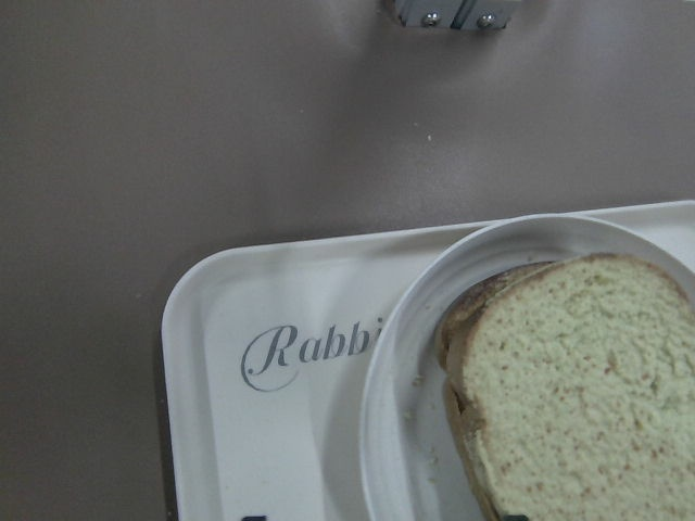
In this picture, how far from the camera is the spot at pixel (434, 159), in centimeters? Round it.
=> 27 centimeters from the camera.
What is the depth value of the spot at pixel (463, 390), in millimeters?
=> 185 millimeters.
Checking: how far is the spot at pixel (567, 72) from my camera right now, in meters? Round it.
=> Roughly 0.30 meters.
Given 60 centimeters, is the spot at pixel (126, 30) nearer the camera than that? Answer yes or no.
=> Yes.
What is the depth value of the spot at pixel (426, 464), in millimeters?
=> 219 millimeters, roughly.
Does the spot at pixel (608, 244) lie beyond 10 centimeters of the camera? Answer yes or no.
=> Yes.
